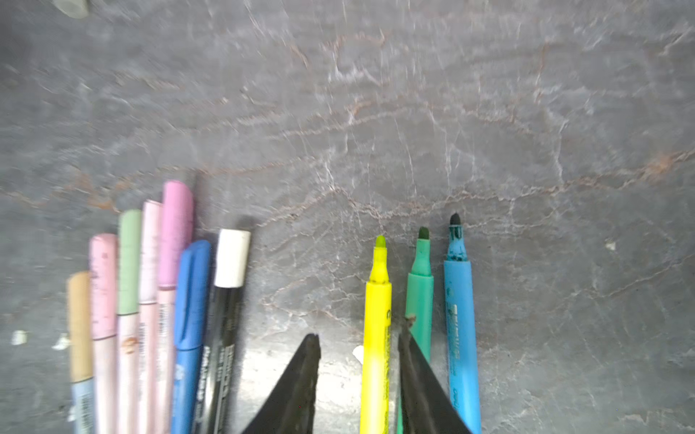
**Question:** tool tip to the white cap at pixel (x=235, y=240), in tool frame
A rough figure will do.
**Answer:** To land the fingertips on the white cap at pixel (x=235, y=240), translate the gripper 7 cm left, 1 cm up and 6 cm forward.

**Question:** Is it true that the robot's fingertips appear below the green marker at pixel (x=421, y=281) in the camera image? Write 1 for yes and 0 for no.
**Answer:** 1.

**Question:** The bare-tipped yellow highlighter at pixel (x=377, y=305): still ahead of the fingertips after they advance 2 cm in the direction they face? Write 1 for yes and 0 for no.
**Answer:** 1

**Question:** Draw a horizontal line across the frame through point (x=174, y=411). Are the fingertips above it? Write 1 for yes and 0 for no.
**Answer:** 1.

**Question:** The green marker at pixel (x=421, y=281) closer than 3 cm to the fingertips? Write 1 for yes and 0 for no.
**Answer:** 0

